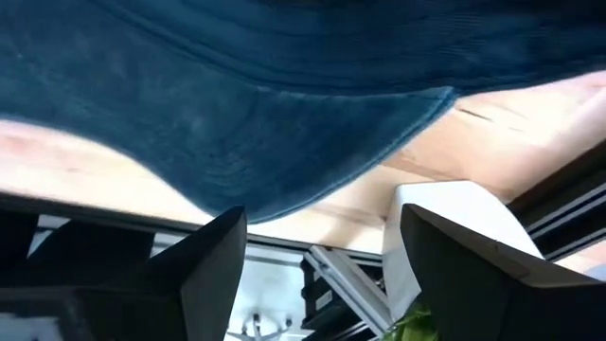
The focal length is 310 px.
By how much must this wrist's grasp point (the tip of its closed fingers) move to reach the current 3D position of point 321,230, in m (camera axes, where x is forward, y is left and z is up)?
(0.122, -0.005, -0.027)

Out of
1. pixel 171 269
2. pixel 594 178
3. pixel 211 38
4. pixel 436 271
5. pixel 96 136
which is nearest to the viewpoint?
pixel 171 269

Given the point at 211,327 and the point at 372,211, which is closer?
the point at 211,327

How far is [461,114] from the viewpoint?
15.7 cm

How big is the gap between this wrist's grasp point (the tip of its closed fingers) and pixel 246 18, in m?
0.080

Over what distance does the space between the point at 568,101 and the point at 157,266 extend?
19.7cm

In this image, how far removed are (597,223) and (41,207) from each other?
37.9 centimetres

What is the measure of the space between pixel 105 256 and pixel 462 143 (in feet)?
0.780

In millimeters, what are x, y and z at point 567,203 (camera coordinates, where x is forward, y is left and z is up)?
(195, -171, -21)

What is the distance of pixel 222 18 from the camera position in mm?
112

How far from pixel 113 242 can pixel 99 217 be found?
0.066 feet

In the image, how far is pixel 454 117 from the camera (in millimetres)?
159

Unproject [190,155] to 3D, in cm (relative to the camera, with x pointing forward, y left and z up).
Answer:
(14.8, 5.3, 0.7)

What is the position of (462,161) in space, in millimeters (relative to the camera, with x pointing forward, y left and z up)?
(184, -97, 5)

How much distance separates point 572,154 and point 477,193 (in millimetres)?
61

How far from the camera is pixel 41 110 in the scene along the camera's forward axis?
5.28 inches

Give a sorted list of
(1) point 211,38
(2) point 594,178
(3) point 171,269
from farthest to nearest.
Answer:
(2) point 594,178, (1) point 211,38, (3) point 171,269

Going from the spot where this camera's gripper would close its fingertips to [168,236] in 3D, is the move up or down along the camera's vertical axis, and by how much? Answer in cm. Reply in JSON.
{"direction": "down", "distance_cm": 2.7}

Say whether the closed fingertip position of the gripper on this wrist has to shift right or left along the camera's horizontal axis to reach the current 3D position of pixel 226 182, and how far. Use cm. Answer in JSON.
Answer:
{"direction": "left", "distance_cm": 4.6}

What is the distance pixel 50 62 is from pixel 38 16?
0.018m

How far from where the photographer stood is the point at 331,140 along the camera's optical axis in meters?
0.112

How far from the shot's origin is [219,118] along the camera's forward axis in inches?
5.32

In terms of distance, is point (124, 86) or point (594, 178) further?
point (594, 178)

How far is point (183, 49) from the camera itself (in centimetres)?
11.8

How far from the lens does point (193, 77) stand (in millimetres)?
126

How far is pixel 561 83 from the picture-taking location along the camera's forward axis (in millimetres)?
147

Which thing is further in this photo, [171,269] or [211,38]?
[211,38]
